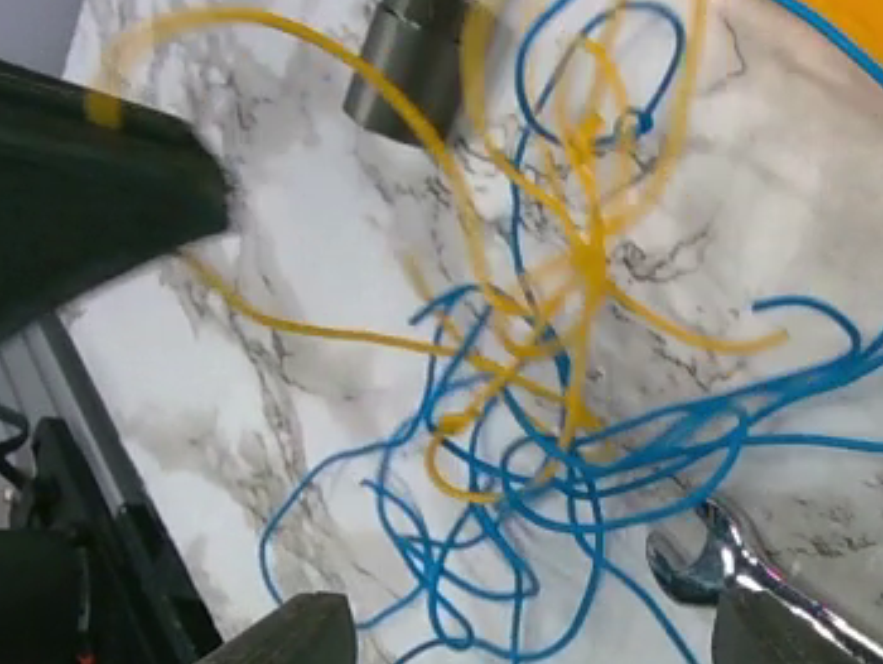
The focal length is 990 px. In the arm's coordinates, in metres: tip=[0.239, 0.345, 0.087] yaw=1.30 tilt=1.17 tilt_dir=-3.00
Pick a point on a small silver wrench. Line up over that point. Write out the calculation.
Small silver wrench: pixel (730, 559)
Spot straight below the gripper: (786, 612)
Error right in the picture ≈ -0.011 m
Error up in the picture ≈ 0.011 m
Picture right, in the arm's axes = (cos(yaw), sin(yaw)) = (cos(1.30), sin(1.30)) = (0.267, 0.964)
Picture up, in the arm's axes = (-sin(yaw), cos(yaw)) = (-0.964, 0.267)
Move = error right × picture right + error up × picture up = -0.011 × (0.267, 0.964) + 0.011 × (-0.964, 0.267) = (-0.014, -0.008) m
Goal = tip + move = (0.239, 0.345) + (-0.014, -0.008) = (0.225, 0.337) m
Distance to move = √((-0.014)² + (-0.008)²) = 0.016 m
Lined up to begin with (within 0.02 m)? 0.016 < 0.02, so yes
